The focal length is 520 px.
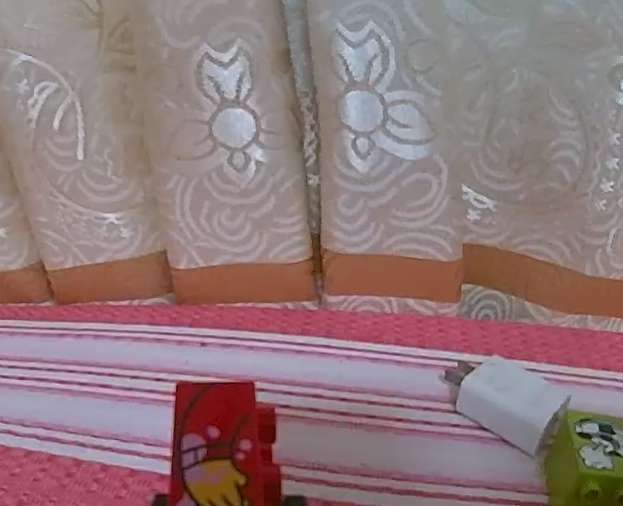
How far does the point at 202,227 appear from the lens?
307 millimetres

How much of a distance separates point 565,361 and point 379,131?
0.171 metres

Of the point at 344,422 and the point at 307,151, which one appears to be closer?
the point at 344,422

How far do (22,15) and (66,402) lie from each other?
0.234m

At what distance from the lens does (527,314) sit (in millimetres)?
333

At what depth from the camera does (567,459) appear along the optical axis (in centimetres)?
17.4

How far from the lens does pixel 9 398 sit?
23.5 cm

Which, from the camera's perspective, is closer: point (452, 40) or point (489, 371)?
point (489, 371)

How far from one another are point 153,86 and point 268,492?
0.237 meters

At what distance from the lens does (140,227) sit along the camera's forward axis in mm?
320

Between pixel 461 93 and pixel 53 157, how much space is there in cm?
25.5

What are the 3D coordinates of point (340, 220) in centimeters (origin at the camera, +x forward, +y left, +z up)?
(29.8, -1.7, 1.9)

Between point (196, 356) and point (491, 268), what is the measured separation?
20.2cm

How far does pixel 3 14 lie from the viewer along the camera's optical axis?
0.249m

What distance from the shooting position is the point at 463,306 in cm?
34.5

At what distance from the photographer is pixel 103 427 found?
0.218m

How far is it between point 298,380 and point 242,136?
0.448 ft

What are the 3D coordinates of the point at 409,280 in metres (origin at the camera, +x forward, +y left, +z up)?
(0.315, -0.061, -0.016)

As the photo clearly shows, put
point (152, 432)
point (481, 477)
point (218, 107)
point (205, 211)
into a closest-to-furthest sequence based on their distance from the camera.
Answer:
point (481, 477), point (152, 432), point (218, 107), point (205, 211)

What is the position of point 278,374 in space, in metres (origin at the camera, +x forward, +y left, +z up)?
(0.261, 0.017, -0.063)

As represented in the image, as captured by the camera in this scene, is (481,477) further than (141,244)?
No

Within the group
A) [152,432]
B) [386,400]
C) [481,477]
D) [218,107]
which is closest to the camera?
[481,477]

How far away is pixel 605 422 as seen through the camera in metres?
0.184
